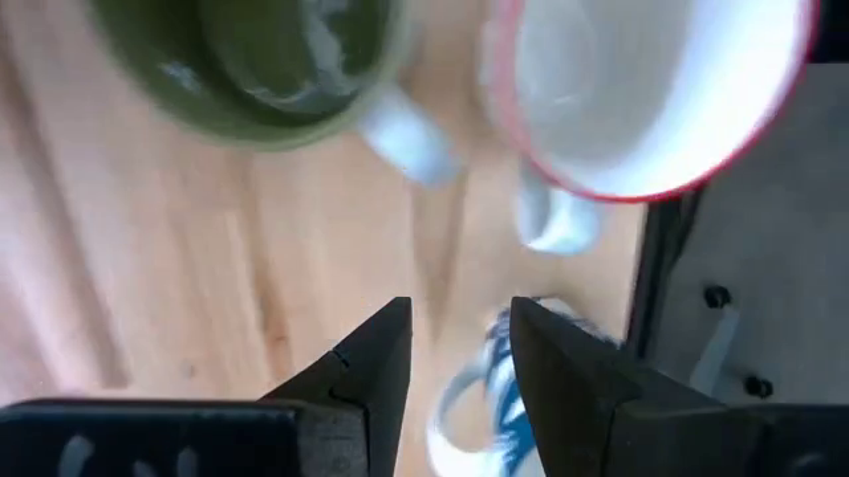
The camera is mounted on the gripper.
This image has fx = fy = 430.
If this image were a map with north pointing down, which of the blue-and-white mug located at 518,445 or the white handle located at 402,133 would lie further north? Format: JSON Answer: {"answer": "the blue-and-white mug"}
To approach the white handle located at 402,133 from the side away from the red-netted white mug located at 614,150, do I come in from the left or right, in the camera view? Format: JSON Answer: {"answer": "left"}
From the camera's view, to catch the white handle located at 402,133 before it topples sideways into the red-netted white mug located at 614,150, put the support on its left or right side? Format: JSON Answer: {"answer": "right"}
